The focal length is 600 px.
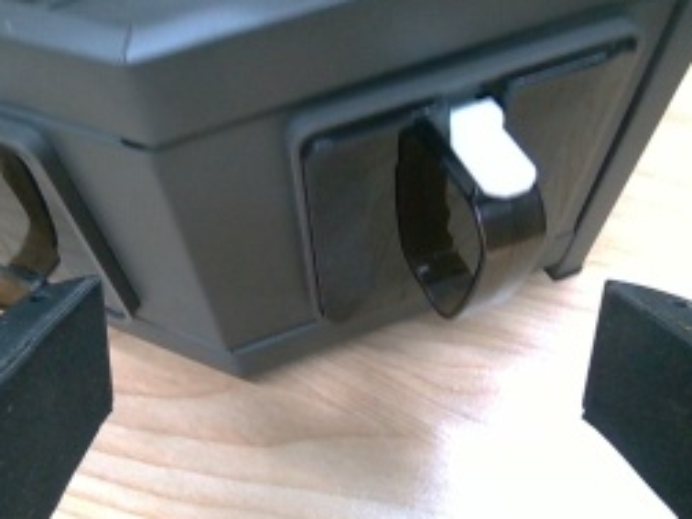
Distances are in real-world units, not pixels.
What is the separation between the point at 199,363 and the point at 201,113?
0.13 metres

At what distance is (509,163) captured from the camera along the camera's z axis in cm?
13.0

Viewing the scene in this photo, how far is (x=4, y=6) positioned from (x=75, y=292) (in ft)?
0.20

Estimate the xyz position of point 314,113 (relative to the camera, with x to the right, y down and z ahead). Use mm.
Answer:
(-7, -30, 121)

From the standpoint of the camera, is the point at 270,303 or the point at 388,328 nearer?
the point at 270,303

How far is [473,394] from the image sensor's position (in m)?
0.21

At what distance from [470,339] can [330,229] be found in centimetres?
9.9

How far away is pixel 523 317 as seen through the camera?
229mm

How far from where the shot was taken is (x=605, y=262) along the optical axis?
0.799 feet

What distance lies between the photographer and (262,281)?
0.540 ft

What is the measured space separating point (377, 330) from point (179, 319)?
78mm

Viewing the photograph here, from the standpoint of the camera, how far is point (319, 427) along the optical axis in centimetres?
20.4

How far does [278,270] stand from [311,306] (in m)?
0.03

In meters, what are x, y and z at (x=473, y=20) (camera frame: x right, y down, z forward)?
(0.025, -0.048, 0.122)

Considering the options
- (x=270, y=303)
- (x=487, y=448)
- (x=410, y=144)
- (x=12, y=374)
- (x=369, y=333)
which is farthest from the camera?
(x=369, y=333)

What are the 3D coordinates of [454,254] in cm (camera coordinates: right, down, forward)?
(3.2, -0.2, 18.4)

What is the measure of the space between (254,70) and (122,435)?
147 mm

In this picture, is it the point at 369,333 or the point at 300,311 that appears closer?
the point at 300,311

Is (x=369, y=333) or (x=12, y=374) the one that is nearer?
(x=12, y=374)

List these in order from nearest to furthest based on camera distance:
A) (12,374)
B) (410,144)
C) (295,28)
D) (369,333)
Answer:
1. (12,374)
2. (295,28)
3. (410,144)
4. (369,333)

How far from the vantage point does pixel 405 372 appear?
21.6cm

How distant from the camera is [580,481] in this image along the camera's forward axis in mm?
195

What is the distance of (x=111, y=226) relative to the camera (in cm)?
14.7
